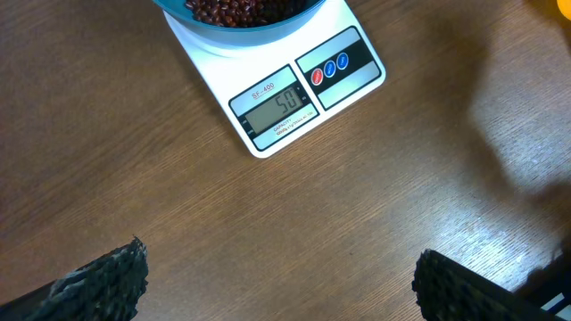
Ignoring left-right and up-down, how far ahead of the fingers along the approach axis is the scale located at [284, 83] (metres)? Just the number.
0.203
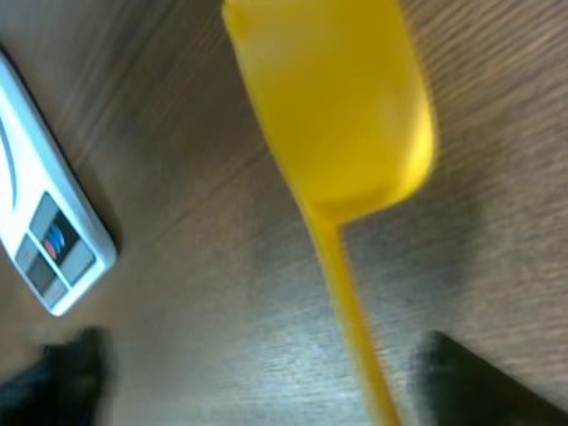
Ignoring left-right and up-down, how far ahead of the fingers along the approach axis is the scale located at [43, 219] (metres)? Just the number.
0.178
